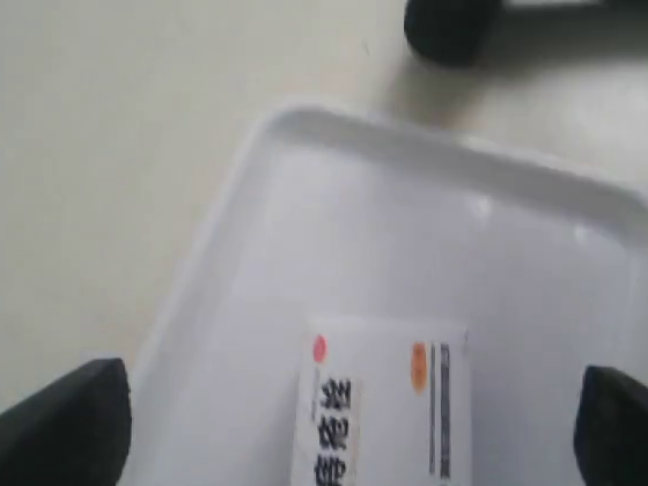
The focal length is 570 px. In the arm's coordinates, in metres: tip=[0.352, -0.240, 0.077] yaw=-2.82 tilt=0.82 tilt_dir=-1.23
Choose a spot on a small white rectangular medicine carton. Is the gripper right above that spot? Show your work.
Small white rectangular medicine carton: pixel (381, 440)
Where the gripper would land: (364, 441)
Offset right in the image ≈ 0.004 m
Offset up in the image ≈ 0.000 m
Image right, in the arm's axes = (cos(yaw), sin(yaw)) = (cos(-2.82), sin(-2.82)) = (-0.949, -0.316)
Image up, in the arm's axes = (-sin(yaw), cos(yaw)) = (0.316, -0.949)
Move = offset right × image right + offset up × image up = 0.004 × (-0.949, -0.316) + 0.000 × (0.316, -0.949) = (-0.004, -0.001) m
Target = tip + move = (0.352, -0.240) + (-0.004, -0.001) = (0.348, -0.241) m
Distance to move = √((-0.004)² + (-0.001)²) = 0.004 m
Lined up (within 0.02 m)? 0.004 < 0.02, so yes
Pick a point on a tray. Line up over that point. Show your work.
Tray: pixel (635, 266)
Where the gripper would land: (364, 441)
Offset right in the image ≈ 0.110 m
Offset up in the image ≈ 0.074 m
Image right, in the arm's axes = (cos(yaw), sin(yaw)) = (cos(-2.82), sin(-2.82)) = (-0.949, -0.316)
Image up, in the arm's axes = (-sin(yaw), cos(yaw)) = (0.316, -0.949)
Move = offset right × image right + offset up × image up = 0.110 × (-0.949, -0.316) + 0.074 × (0.316, -0.949) = (-0.081, -0.105) m
Target = tip + move = (0.352, -0.240) + (-0.081, -0.105) = (0.271, -0.345) m
Distance to move = √((-0.081)² + (-0.105)²) = 0.133 m
Lined up to begin with (within 0.02 m)? 0.133 ≥ 0.02, so no
